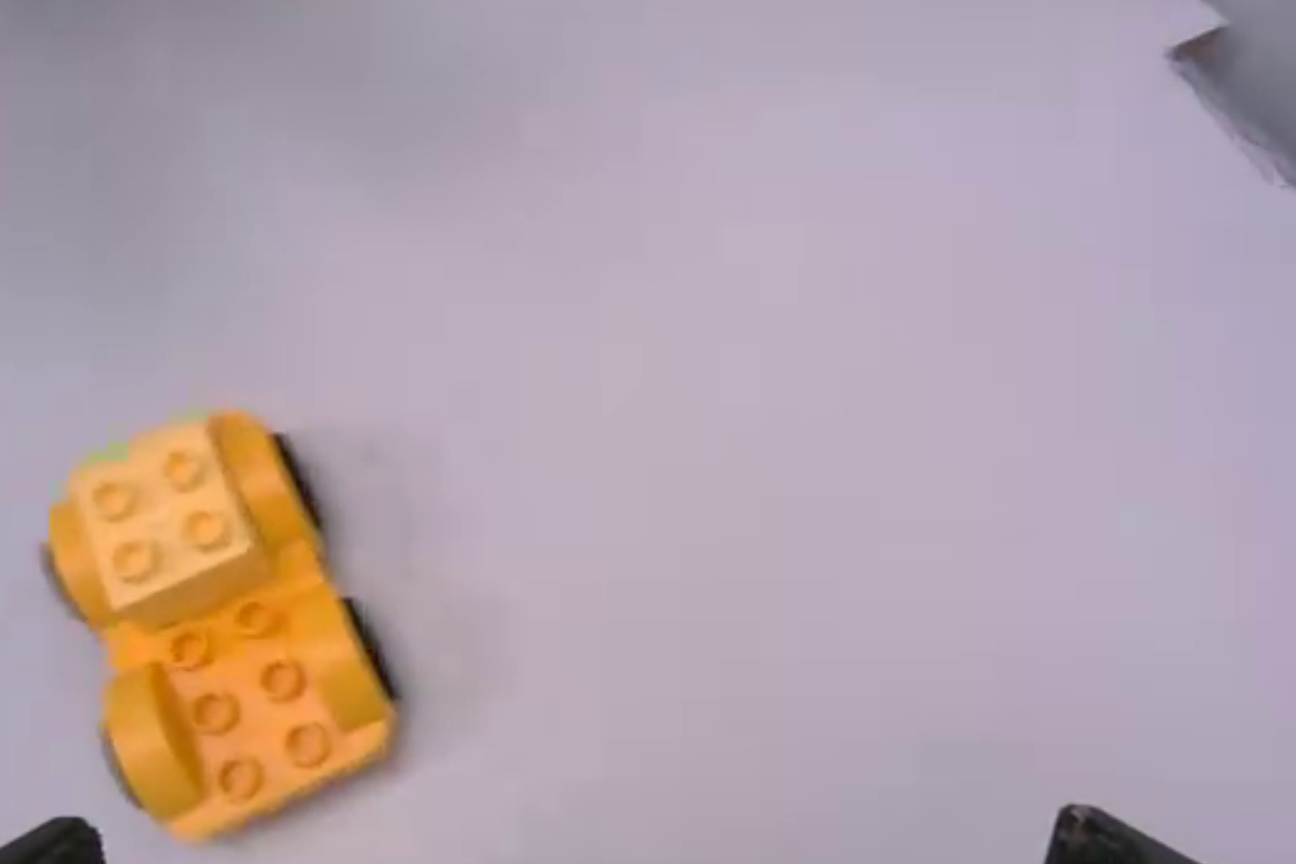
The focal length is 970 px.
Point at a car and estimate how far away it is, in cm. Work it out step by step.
Location: (216, 625)
Edges: (131, 443), (283, 805)
Apparent size = √((283 − 131)² + (805 − 443)²) = 393 px
Physical size ≈ 8.8 cm
Depth = focal length × physical size / apparent size = 970 × 8.8 / 393 = 21.7 cm
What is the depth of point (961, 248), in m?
0.289
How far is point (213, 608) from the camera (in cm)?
22.0
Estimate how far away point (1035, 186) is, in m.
0.298
